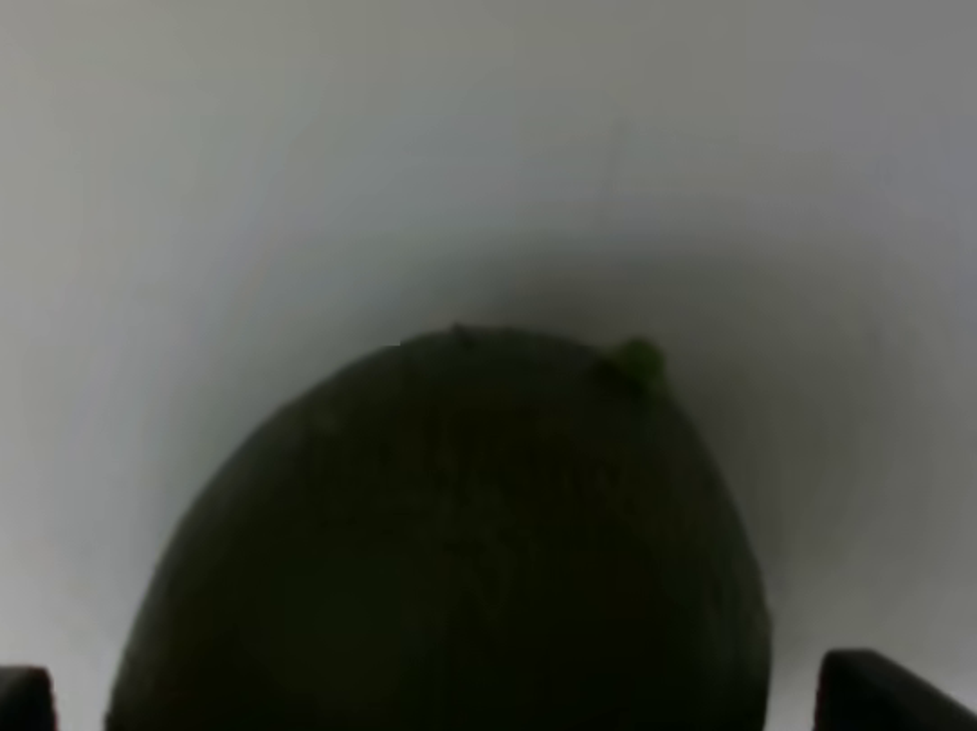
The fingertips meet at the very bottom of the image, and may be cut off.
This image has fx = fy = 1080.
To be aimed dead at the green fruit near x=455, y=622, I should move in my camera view up.
